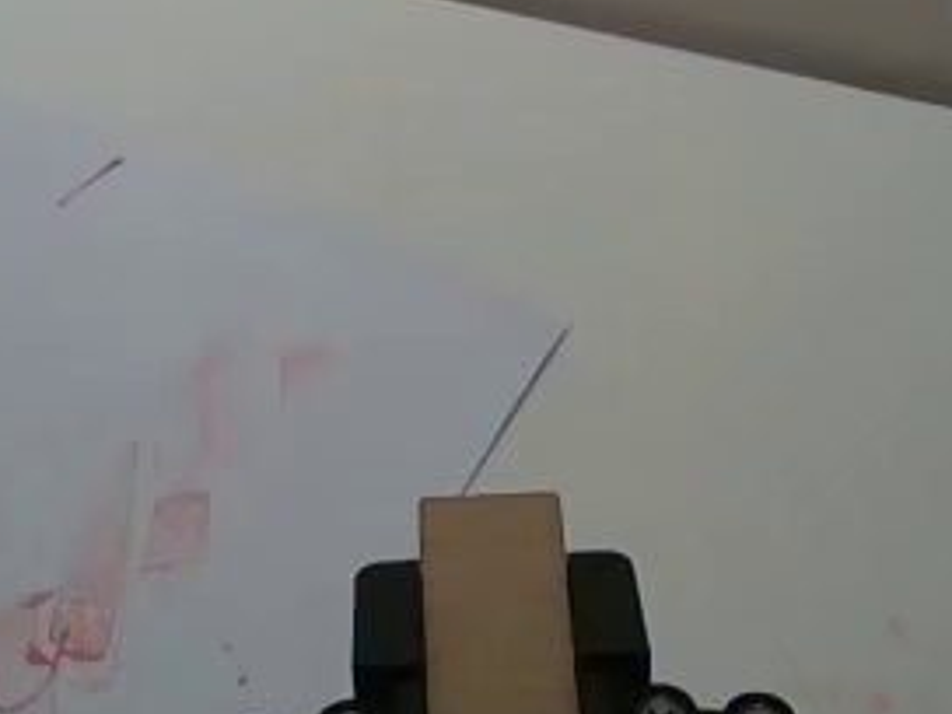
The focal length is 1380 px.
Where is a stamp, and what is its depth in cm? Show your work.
Location: (505, 680)
Opposite edges: (426, 694), (576, 685)
Size in the image = sqrt((576 - 426)^2 + (694 - 685)^2) = 150 px
Real size ≈ 1.6 cm
Distance from the camera = focal length * real size / size in the image = 1380 * 1.6 / 150 = 14.7 cm
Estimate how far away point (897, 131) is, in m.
0.37
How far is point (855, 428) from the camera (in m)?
0.31
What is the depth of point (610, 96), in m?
0.38
